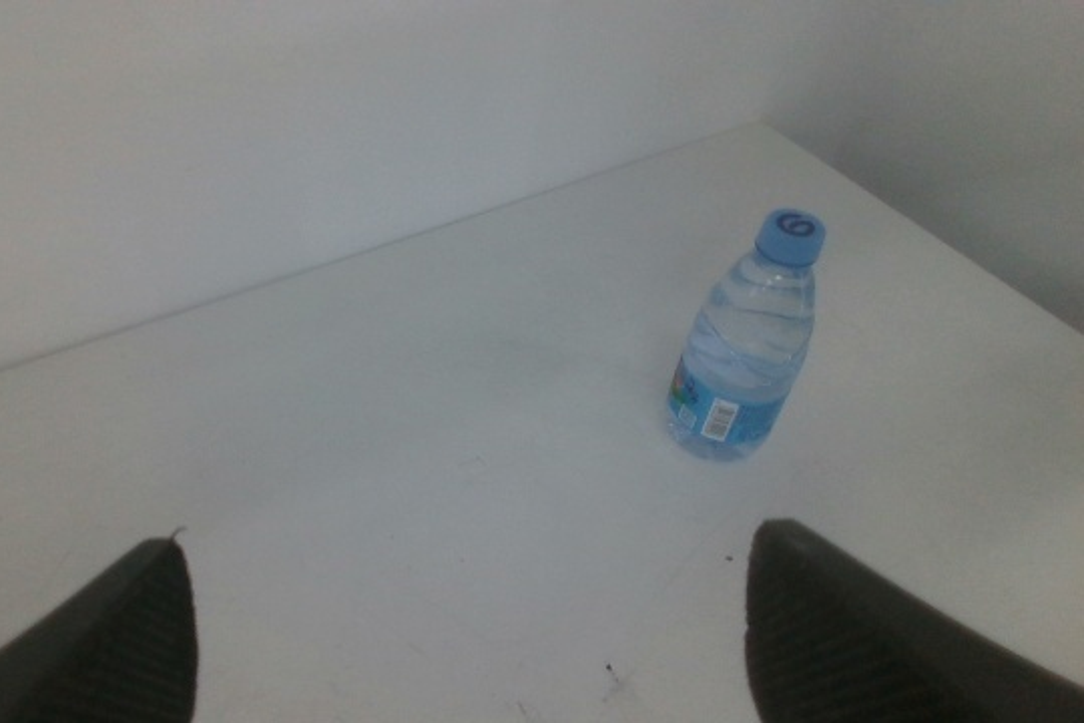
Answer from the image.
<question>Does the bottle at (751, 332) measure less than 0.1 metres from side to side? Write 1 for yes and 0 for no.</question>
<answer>1</answer>
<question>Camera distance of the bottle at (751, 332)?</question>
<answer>48.7 centimetres</answer>
